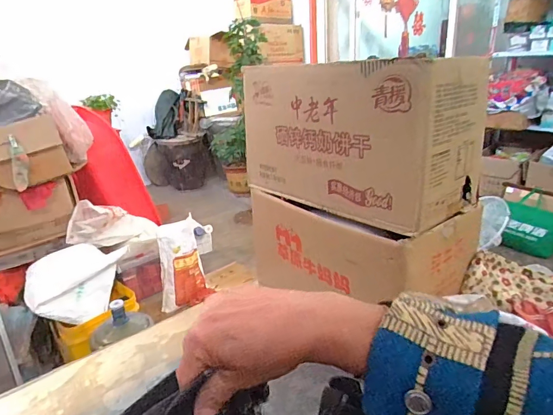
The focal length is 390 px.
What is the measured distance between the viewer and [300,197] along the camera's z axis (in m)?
0.932

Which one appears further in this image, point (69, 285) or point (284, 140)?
point (69, 285)

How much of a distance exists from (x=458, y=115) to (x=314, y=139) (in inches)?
11.16

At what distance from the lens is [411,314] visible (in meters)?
0.242

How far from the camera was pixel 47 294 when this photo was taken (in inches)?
65.36

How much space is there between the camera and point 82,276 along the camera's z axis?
5.916 feet

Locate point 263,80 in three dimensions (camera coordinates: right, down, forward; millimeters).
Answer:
(-32, -305, 925)

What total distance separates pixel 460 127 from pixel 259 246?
0.621m

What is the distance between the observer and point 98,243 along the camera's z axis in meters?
2.231

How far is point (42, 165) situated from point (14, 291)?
0.668 m

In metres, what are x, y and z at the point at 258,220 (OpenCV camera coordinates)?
(-0.050, 0.036, 1.086)

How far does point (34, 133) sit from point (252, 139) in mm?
1333

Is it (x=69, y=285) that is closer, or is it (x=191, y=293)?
(x=69, y=285)

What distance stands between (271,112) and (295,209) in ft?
0.790

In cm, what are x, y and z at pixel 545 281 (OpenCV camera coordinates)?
(67.1, 18.4, 96.7)

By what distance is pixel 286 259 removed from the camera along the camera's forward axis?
3.338 feet

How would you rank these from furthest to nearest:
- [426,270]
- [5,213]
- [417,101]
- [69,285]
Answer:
[5,213] > [69,285] > [426,270] > [417,101]

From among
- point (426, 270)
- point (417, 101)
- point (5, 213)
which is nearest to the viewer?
point (417, 101)

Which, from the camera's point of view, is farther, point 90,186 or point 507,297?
point 90,186

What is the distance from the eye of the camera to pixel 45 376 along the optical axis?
0.897m

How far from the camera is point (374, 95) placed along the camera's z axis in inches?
27.52

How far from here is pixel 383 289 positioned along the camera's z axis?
78.9 centimetres

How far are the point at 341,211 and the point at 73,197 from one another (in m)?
1.847
